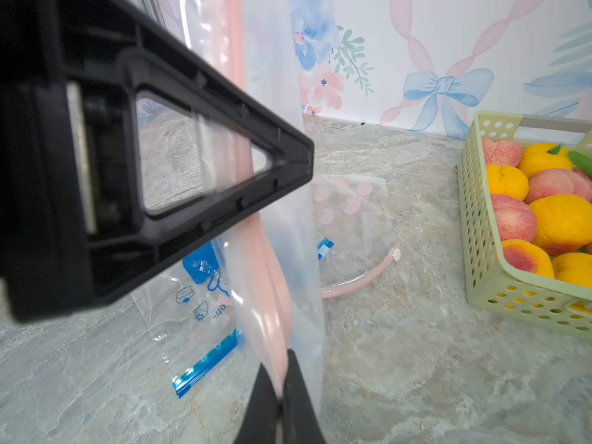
1. depth from camera for the point at x=523, y=370
[meters] Number only.
0.263
2. Which has more distance from the camera: the point at x=504, y=55 or the point at x=405, y=336?
point at x=504, y=55
3. Of the point at x=229, y=410 and the point at x=476, y=293, which lies nearer to the camera?
point at x=229, y=410
4. Depth of the blue zipper at x=207, y=359 from the viewer? [meters] Number only.
0.269
5. What is the distance between the camera and the point at x=405, y=213? [meters] Number only.
0.402
6. Please report the distance between the lens and the point at x=402, y=376. [meters] Number only.
0.258
